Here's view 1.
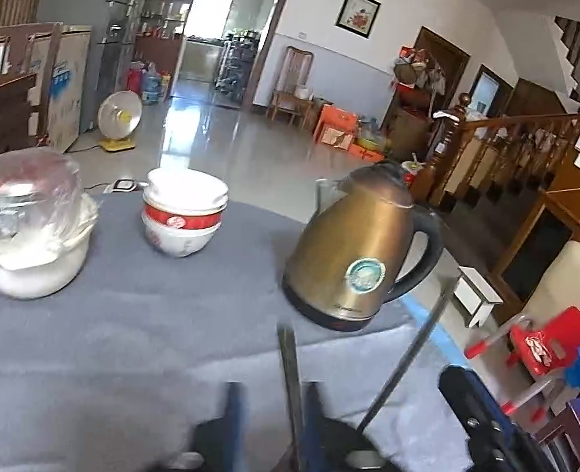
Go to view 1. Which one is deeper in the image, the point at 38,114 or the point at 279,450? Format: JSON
{"answer": "point at 38,114"}
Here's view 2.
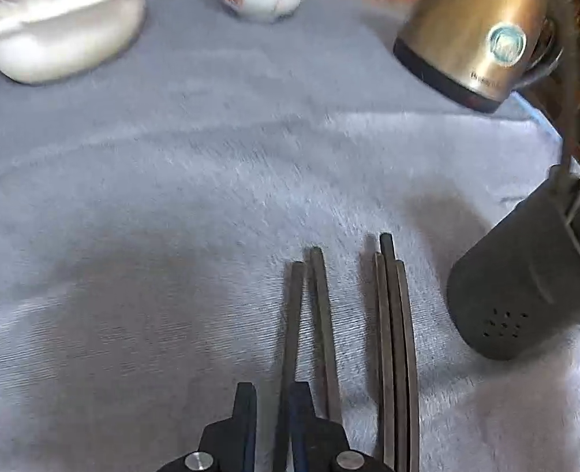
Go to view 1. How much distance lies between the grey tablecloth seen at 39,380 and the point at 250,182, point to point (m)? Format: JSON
{"answer_m": 2.267}
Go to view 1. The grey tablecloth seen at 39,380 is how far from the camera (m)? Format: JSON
{"answer_m": 0.275}
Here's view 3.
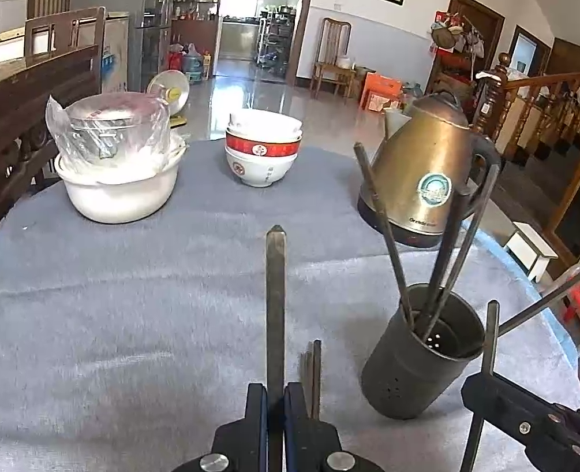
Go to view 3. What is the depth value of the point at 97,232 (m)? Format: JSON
{"answer_m": 0.420}
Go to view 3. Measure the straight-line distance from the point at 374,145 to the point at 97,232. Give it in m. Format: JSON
{"answer_m": 2.831}
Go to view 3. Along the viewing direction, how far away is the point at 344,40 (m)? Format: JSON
{"answer_m": 4.011}
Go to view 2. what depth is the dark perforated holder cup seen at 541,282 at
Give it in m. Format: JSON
{"answer_m": 0.140}
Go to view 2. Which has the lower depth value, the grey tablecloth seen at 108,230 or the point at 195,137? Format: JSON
{"answer": "grey tablecloth seen at 108,230"}
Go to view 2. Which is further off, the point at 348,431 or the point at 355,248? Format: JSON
{"answer": "point at 355,248"}
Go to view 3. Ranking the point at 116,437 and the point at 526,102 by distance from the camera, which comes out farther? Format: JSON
{"answer": "point at 526,102"}
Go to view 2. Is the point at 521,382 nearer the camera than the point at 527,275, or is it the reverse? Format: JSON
{"answer": "point at 527,275"}
